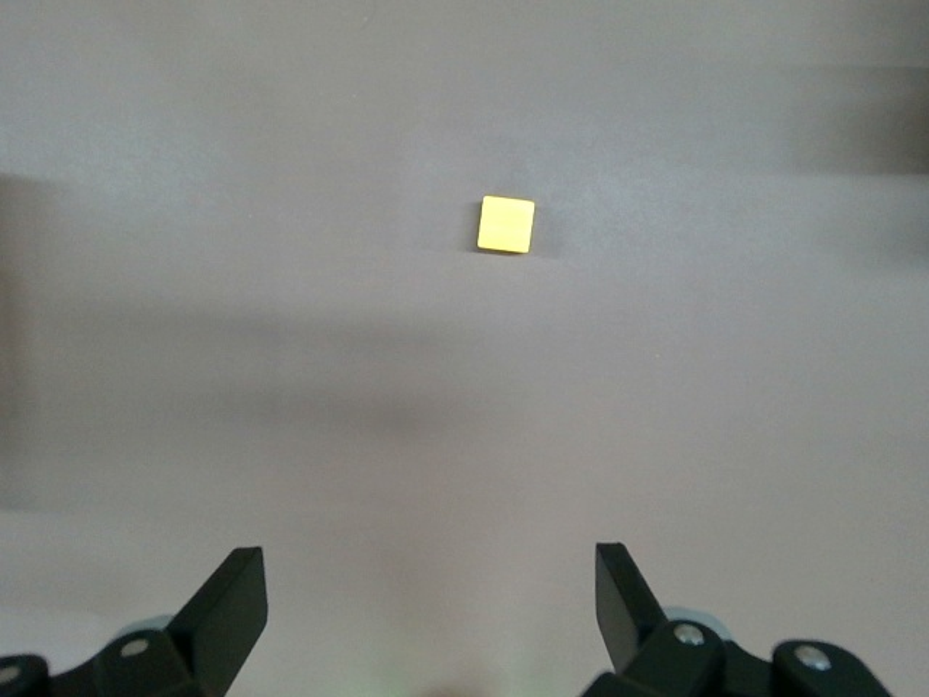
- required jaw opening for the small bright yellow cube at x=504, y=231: 5 centimeters
